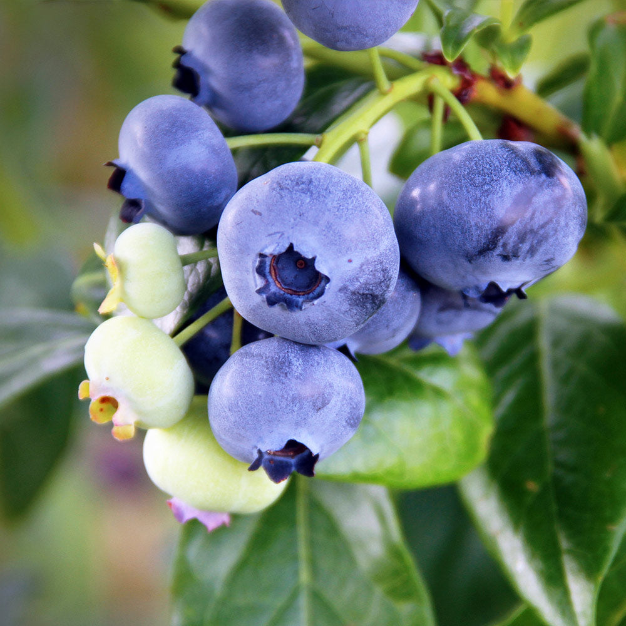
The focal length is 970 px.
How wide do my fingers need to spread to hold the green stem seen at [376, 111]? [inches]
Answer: 0.1 in
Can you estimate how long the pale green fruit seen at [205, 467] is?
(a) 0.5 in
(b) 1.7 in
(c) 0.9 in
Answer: (a)
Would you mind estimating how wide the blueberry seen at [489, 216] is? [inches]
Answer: 0.6 in
